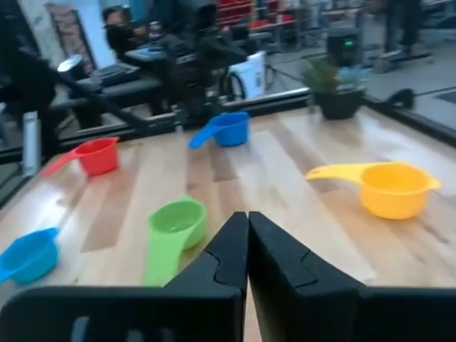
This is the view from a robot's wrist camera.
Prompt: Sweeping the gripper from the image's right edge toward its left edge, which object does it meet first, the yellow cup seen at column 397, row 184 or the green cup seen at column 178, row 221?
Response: The yellow cup.

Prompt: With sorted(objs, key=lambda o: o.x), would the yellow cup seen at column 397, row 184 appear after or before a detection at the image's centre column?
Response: After.

